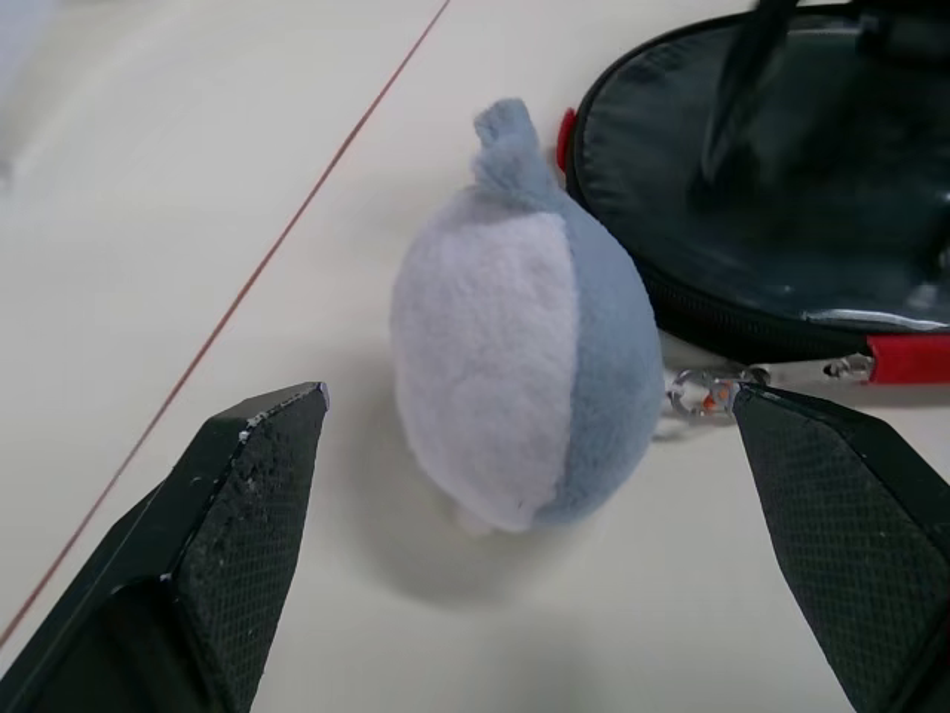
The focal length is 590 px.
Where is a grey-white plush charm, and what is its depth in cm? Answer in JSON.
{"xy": [521, 395], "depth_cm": 11.6}
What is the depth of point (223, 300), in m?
0.233
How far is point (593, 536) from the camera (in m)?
0.157
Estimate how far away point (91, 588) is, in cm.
5.5
